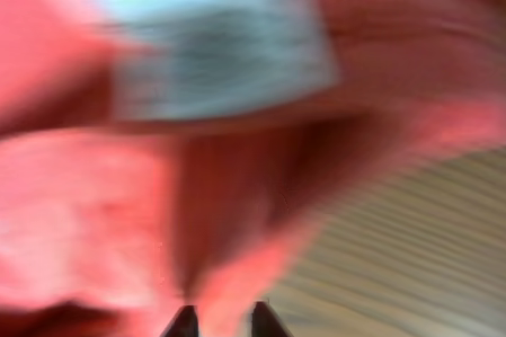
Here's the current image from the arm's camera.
If arms enter from the left and right edges of the photo and the nearer arm always does the grasp, should the right arm take the fabric @ (63,219)? No.
What sign is the fabric @ (63,219)'s horizontal offset from centre if leftward counts as positive, negative or positive? Positive.
